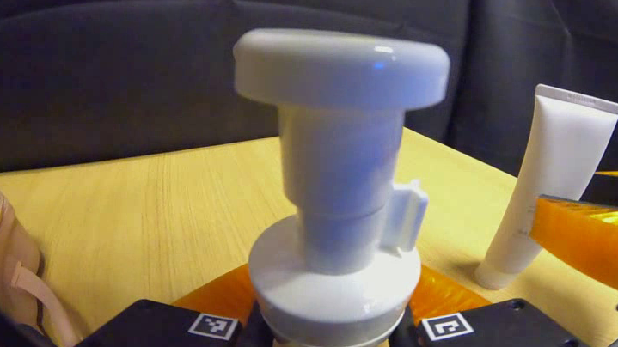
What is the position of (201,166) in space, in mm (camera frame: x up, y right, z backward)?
(7, -150, -370)

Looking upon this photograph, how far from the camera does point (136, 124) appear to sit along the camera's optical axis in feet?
1.089

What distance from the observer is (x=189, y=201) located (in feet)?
0.979

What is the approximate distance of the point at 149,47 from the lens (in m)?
0.265

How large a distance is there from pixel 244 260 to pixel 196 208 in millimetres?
99

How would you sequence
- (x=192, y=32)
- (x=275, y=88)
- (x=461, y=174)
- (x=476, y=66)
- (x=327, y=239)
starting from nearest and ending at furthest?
(x=275, y=88)
(x=327, y=239)
(x=192, y=32)
(x=461, y=174)
(x=476, y=66)

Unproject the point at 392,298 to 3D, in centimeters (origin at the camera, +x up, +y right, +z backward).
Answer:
(-4.3, 2.3, -7.2)

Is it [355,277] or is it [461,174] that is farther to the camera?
[461,174]

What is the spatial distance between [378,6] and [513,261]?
0.440 m

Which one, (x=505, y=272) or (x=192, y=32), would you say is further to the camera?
(x=192, y=32)

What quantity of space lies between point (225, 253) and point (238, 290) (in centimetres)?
13.5

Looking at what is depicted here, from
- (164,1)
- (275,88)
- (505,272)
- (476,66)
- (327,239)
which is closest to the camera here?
(275,88)

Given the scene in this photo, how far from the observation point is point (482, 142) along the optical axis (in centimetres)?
60.8

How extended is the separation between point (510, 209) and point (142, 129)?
43.0 cm

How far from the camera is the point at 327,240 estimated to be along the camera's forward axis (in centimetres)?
6.9

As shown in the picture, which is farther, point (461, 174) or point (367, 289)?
point (461, 174)

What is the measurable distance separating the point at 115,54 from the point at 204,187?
22.0 cm

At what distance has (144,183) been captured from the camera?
0.320m

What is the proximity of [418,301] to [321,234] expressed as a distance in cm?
6.5

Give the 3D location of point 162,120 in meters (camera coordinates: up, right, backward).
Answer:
(0.075, -0.209, -0.349)

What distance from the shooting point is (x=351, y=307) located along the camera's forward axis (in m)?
0.069

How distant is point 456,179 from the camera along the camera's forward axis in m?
0.345

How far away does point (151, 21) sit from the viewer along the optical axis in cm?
24.2
